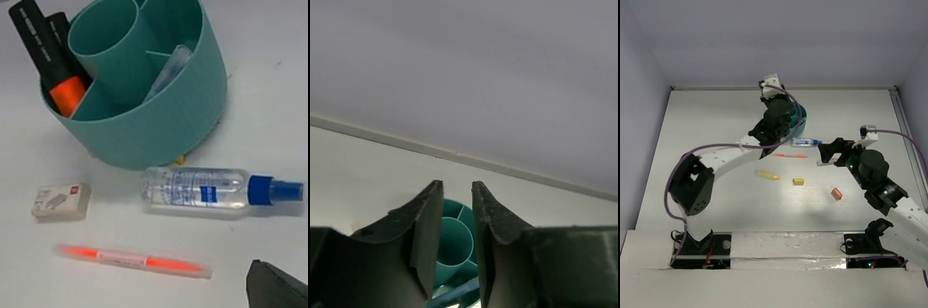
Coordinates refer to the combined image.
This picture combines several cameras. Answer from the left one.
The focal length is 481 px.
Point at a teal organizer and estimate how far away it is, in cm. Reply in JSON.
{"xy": [148, 127], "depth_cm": 36.5}
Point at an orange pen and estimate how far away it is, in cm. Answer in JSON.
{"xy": [134, 261], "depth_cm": 39.8}
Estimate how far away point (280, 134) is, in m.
0.395
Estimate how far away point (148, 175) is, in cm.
40.1
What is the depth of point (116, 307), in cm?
38.8
